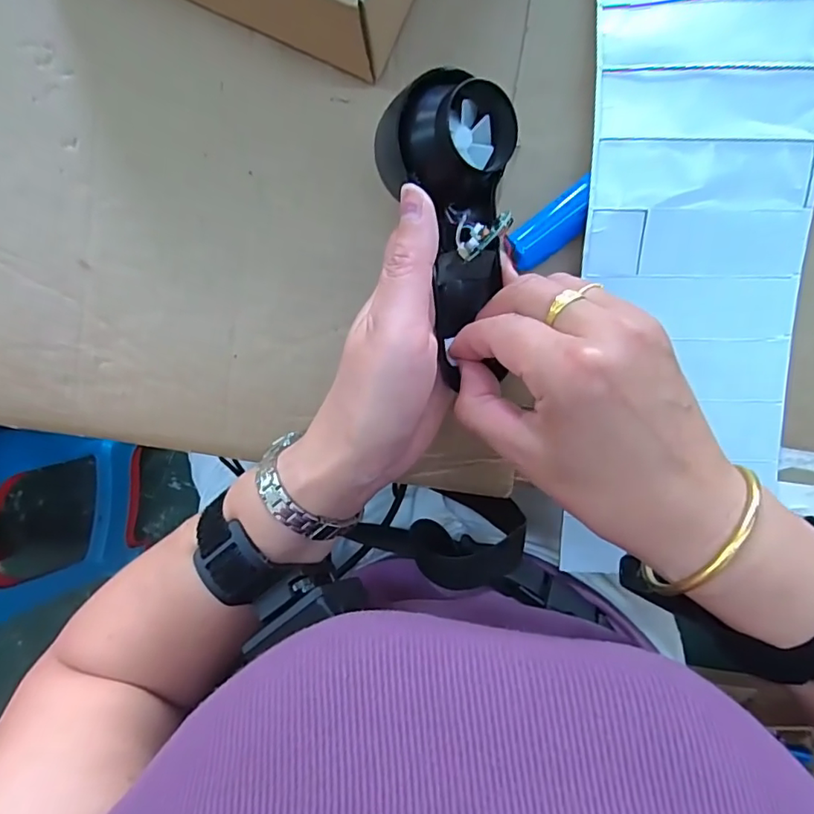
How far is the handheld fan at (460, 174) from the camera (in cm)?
26.2
